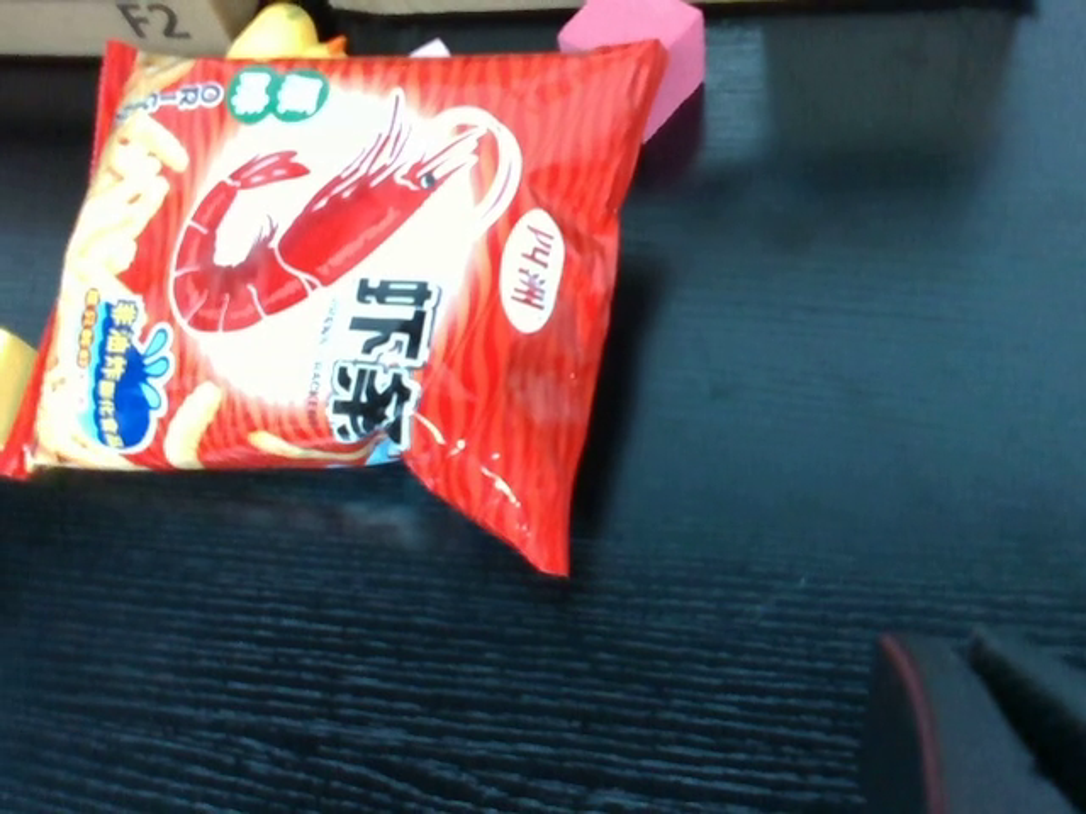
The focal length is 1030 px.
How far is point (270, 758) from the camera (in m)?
0.32
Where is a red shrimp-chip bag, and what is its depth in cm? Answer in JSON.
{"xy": [340, 287], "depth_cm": 29.5}
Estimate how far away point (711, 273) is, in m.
0.36
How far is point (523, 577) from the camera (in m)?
0.33
